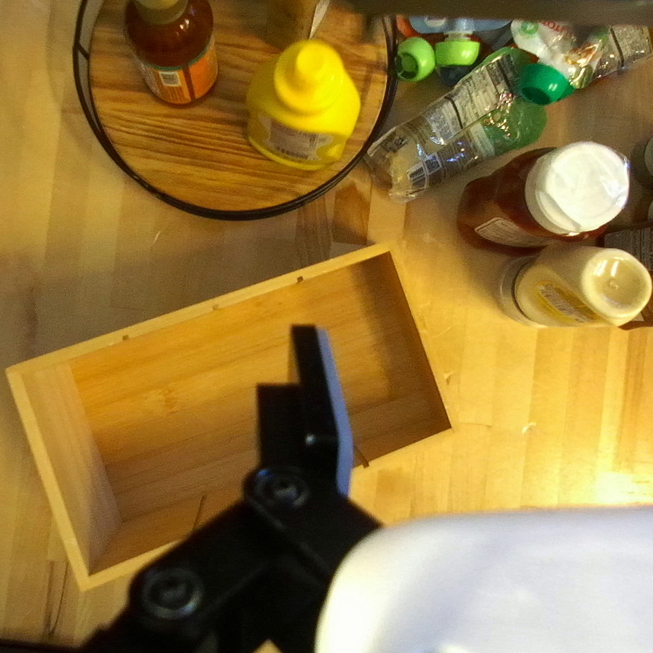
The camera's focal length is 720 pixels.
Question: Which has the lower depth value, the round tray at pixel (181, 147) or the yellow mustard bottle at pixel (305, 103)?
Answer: The yellow mustard bottle.

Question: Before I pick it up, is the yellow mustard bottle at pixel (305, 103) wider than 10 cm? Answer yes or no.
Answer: No.

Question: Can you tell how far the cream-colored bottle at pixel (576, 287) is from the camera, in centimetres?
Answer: Approx. 44.0 cm.

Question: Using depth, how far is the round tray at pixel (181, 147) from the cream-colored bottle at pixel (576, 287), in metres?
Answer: Approx. 0.294 m.

